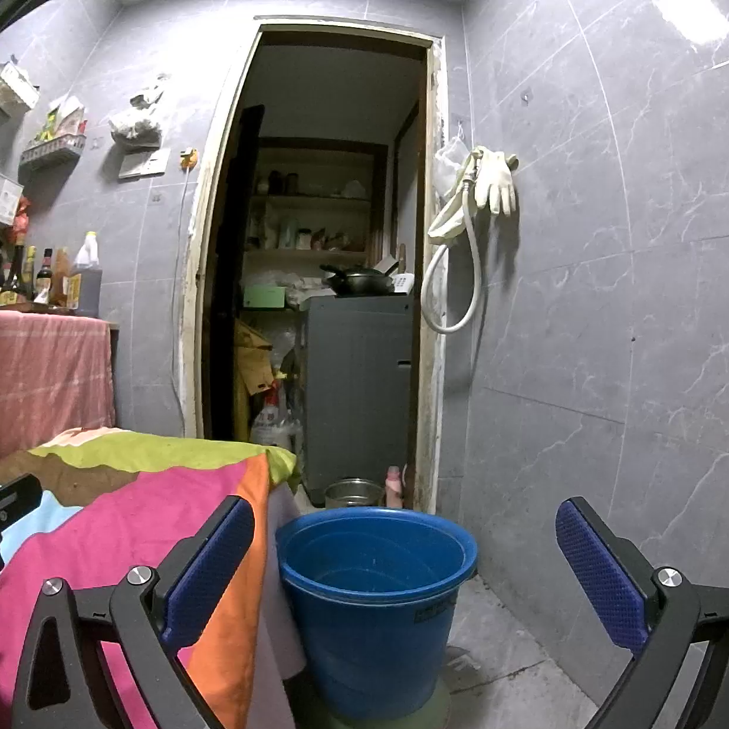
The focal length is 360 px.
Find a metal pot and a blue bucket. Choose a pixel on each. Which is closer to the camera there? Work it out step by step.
Metal pot: at (356, 281), depth ≈ 152.9 cm
Blue bucket: at (373, 581), depth ≈ 55.8 cm
Compare the depths: 55.8 < 152.9
Closer to the camera: blue bucket
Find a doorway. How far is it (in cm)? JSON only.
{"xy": [304, 184], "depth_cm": 202.8}
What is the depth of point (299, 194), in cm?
200.0
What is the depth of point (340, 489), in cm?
132.3
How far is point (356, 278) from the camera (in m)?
1.53
